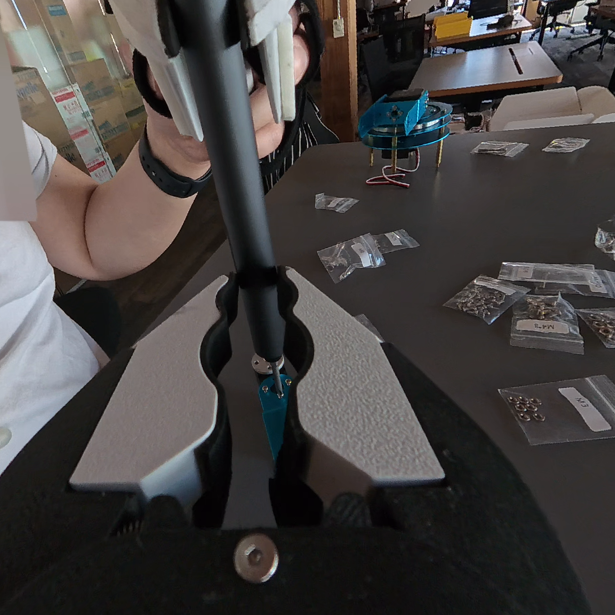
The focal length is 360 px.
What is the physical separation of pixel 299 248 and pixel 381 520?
381 millimetres

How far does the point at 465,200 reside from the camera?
46.9 centimetres

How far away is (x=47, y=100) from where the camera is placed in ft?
7.05

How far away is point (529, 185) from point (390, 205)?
161mm

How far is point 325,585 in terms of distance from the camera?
48 mm

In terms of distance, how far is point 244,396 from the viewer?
0.885ft

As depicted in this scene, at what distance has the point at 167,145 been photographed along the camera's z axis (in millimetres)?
240

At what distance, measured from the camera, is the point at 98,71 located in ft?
8.12

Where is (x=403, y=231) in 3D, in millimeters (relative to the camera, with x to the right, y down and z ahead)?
(106, -87, 430)

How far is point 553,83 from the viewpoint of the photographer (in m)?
2.07

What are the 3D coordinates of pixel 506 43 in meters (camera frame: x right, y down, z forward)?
(1.706, -2.318, 3.411)

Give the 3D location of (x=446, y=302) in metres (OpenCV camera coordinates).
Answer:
(0.116, -0.005, 0.329)

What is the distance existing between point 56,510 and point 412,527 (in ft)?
0.19

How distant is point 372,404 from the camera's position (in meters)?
0.08

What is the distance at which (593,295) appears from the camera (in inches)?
12.44

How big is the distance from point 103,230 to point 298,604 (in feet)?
1.24
